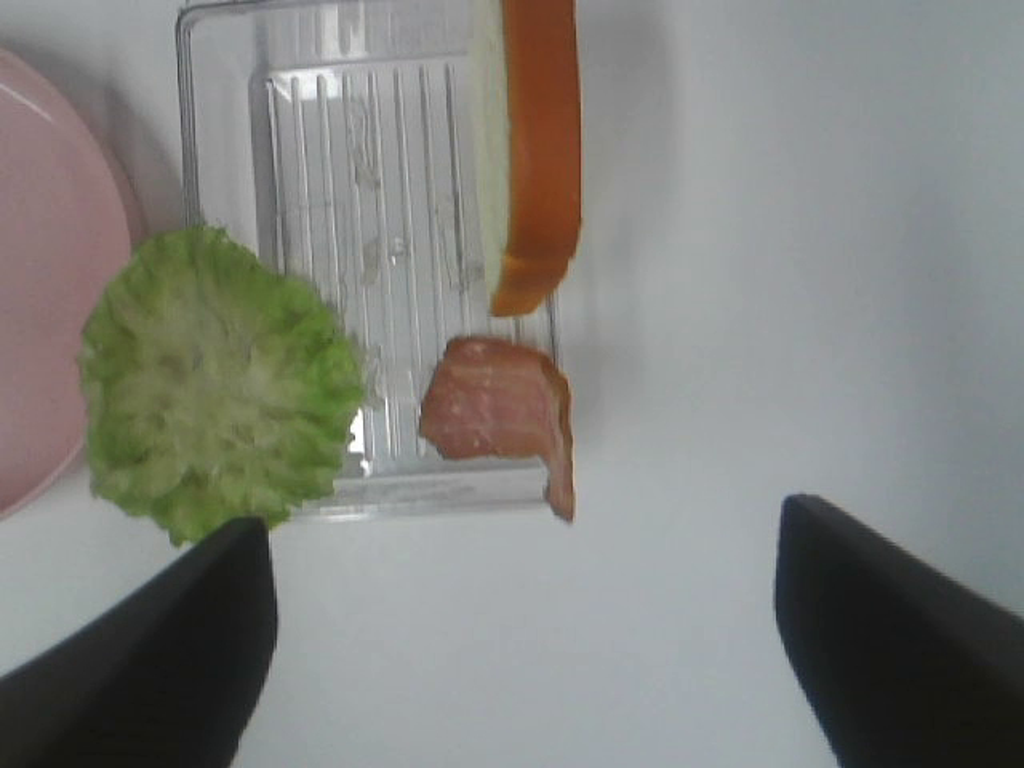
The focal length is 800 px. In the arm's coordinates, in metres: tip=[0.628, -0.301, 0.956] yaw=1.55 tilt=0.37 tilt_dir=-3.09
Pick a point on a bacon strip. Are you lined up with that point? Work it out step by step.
Bacon strip: at (496, 400)
Going straight down, the gripper lands at: (514, 440)
Offset right in the picture ≈ -0.007 m
Offset up in the picture ≈ 0.015 m
Picture right, in the arm's axes = (cos(yaw), sin(yaw)) = (cos(1.55), sin(1.55)) = (0.021, 1.000)
Picture up, in the arm's axes = (-sin(yaw), cos(yaw)) = (-1.000, 0.021)
Move = offset right × picture right + offset up × picture up = -0.007 × (0.021, 1.000) + 0.015 × (-1.000, 0.021) = (-0.015, -0.007) m
New position = tip + move = (0.628, -0.301) + (-0.015, -0.007) = (0.613, -0.308) m
Length of the move = √((-0.015)² + (-0.007)²) = 0.017 m
Lined up (within 0.02 m)? 0.017 < 0.02, so yes
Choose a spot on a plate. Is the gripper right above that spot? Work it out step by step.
Plate: at (69, 224)
Going straight down, the gripper lands at: (514, 440)
Offset right in the picture ≈ -0.177 m
Offset up in the picture ≈ 0.084 m
Picture right, in the arm's axes = (cos(yaw), sin(yaw)) = (cos(1.55), sin(1.55)) = (0.021, 1.000)
Picture up, in the arm's axes = (-sin(yaw), cos(yaw)) = (-1.000, 0.021)
Move = offset right × picture right + offset up × picture up = -0.177 × (0.021, 1.000) + 0.084 × (-1.000, 0.021) = (-0.088, -0.175) m
New position = tip + move = (0.628, -0.301) + (-0.088, -0.175) = (0.540, -0.476) m
Length of the move = √((-0.088)² + (-0.175)²) = 0.196 m
Lined up (within 0.02 m)? 0.196 ≥ 0.02, so no
